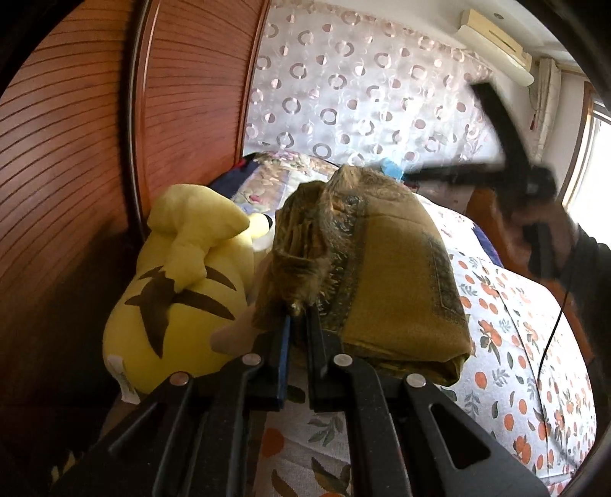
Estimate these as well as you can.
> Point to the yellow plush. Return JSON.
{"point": [183, 290]}
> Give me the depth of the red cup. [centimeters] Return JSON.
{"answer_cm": null}
